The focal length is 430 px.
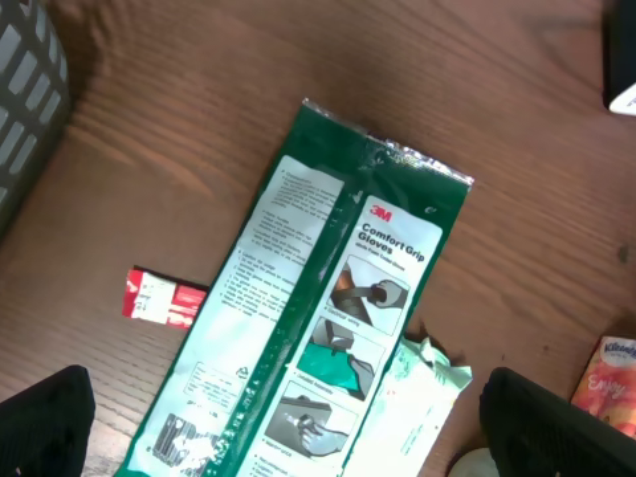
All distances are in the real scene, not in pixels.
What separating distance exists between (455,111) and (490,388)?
1.031 ft

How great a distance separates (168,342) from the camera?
29.8 cm

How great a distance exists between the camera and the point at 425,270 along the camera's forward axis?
314 mm

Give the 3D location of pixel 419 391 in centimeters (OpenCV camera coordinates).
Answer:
(6.9, 10.5, 29.9)

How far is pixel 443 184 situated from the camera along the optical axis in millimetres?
323

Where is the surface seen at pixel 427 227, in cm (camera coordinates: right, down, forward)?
(7.8, -0.8, 31.6)

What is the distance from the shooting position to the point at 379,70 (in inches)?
14.06

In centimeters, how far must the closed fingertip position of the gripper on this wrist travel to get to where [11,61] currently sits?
20.6

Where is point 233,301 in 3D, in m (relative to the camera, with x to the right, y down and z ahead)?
(-0.058, 0.043, 0.291)

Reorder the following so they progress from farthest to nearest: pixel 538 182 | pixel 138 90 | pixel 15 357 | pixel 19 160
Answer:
1. pixel 538 182
2. pixel 138 90
3. pixel 15 357
4. pixel 19 160

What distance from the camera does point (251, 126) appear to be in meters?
0.329

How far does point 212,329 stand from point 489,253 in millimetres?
225

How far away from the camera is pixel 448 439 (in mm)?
331

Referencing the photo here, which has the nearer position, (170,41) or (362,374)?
(362,374)

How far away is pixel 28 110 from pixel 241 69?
159mm

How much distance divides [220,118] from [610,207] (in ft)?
1.097

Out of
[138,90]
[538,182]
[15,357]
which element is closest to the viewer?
[15,357]

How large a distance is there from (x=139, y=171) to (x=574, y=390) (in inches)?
14.89

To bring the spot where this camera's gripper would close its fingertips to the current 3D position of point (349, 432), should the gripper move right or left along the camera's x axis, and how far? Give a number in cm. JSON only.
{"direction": "right", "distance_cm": 2.8}

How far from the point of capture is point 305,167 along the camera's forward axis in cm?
31.6

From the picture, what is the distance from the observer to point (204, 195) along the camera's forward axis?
0.315 metres

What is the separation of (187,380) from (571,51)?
42.3 centimetres

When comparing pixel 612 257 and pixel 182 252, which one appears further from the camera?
pixel 612 257

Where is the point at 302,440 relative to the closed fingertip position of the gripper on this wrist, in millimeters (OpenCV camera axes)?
(-2, 98, 185)

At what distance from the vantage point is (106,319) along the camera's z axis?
29.2cm

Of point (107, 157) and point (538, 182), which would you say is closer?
point (107, 157)

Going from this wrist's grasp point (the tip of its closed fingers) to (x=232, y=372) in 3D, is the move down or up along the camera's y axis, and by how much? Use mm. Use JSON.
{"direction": "down", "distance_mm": 56}
